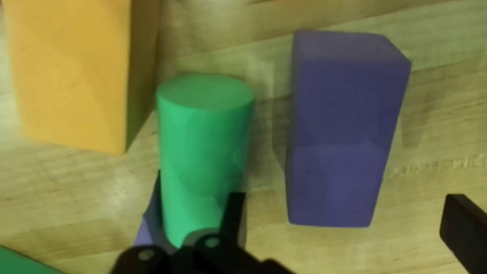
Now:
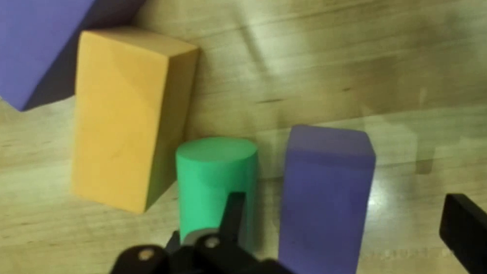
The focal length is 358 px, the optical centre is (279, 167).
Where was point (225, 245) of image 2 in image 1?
on the gripper
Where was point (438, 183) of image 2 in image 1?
[462, 90]
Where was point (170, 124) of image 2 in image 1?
[141, 37]
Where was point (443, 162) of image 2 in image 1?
[470, 65]
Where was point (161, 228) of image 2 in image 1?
[142, 168]
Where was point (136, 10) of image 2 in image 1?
out of view
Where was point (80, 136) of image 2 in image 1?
[20, 60]
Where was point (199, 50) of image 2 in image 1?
out of view
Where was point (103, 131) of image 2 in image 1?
[52, 51]
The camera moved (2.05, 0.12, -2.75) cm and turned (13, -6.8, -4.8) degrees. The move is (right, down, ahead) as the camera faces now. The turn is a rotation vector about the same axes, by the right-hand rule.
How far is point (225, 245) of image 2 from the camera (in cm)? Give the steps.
Same point in image 1: it moves with the camera, so can't triangulate
Estimated depth ≈ 11.2 cm
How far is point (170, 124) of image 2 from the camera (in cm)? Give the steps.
Same point in image 1: (141, 37)
Lens distortion: small
Corrected for the turn = (141, 37) rotated by (-13, 6.8, 4.8) degrees = (201, 118)
Disparity in x = 201 − 170 = 31 px
Pixels from centre = 201 − 279 = -78 px
Depth = (focal length × move right − pixels from centre × move ahead) ÷ disparity = (358 × 2.05 − (-78) × (-2.75)) ÷ 31 = (733.9 − 214.5) ÷ 31 = 519.4 ÷ 31 = 16.8 cm
